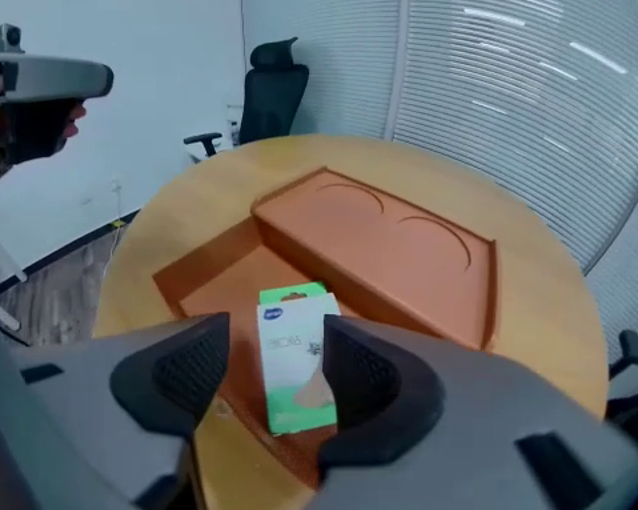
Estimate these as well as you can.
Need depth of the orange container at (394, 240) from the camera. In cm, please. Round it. 20 cm.
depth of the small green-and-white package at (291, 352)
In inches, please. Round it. 6 in.
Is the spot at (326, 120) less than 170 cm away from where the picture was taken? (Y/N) Y.
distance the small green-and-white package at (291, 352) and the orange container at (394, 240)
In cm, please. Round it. 14 cm.
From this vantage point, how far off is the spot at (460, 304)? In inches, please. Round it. 6 in.
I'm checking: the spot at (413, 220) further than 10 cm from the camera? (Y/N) Y.
